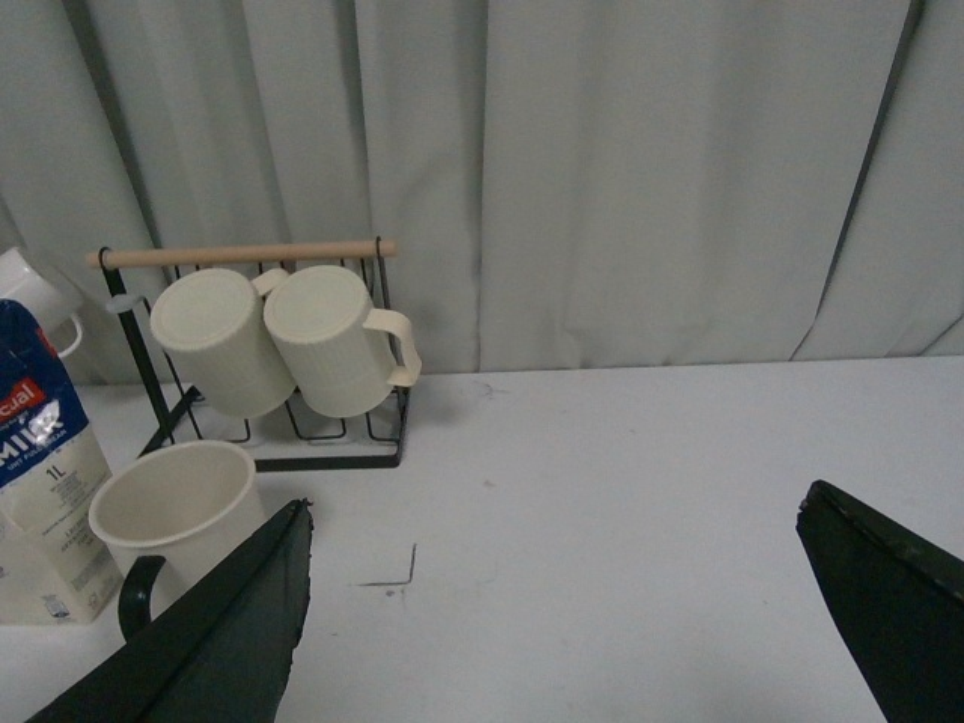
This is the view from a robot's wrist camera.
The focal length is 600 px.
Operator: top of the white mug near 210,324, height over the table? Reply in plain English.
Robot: It reaches 167 millimeters.
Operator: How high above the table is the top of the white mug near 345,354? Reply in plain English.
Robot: Its top is 165 millimeters up.
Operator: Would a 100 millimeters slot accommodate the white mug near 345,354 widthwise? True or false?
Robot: True.
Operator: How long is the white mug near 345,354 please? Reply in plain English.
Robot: close to 117 millimeters
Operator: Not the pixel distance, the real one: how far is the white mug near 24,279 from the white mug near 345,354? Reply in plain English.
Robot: ~275 millimeters
